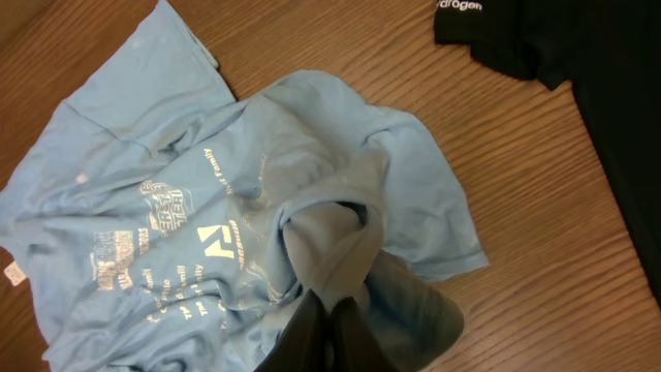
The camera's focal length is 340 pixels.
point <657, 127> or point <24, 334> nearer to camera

point <657, 127>

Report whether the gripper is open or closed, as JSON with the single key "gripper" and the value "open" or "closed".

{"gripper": "closed"}

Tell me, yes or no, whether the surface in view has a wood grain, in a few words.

Yes, it has wood grain.

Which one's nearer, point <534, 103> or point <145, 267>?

point <534, 103>

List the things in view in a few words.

light blue printed shirt, black garment, brown wooden surface, black gripper fingers

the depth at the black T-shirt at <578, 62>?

30.8 centimeters

